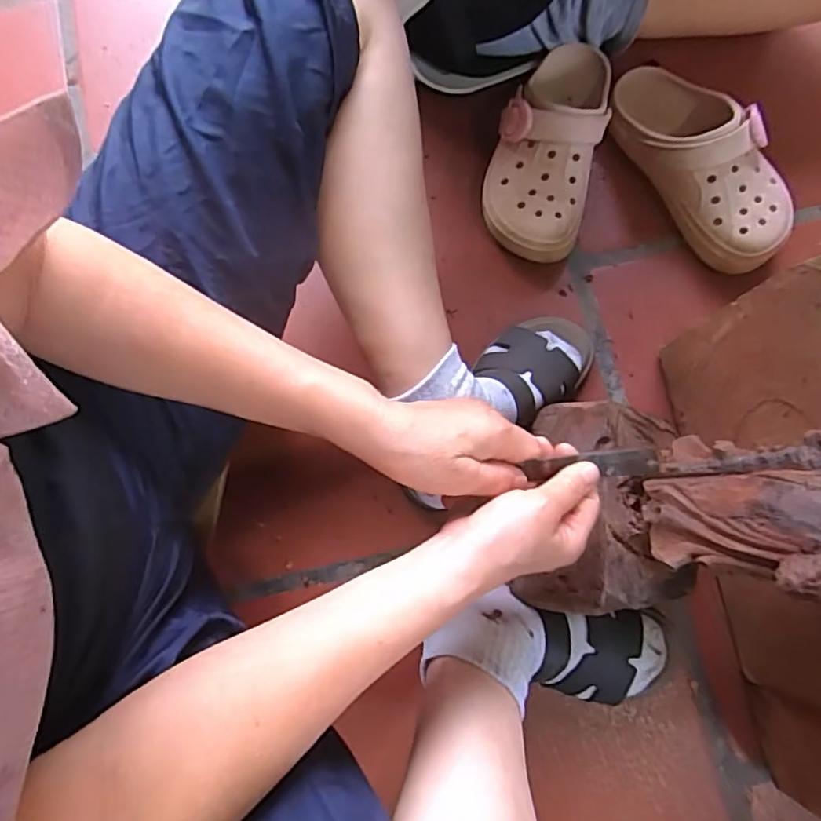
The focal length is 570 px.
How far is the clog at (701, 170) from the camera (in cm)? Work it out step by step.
Edges: (639, 66), (773, 256)
Real span ≈ 24.0 cm
Span in the image = sqrt((773 - 639)^2 + (256 - 66)^2) = 232 px
Distance = focal length * real span / span in the image = 570 * 24.0 / 232 = 59.0 cm
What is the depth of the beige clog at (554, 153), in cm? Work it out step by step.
Edges: (577, 42), (518, 257)
Real span ≈ 23.2 cm
Span in the image = sqrt((577 - 518)^2 + (257 - 42)^2) = 223 px
Distance = focal length * real span / span in the image = 570 * 23.2 / 223 = 59.3 cm
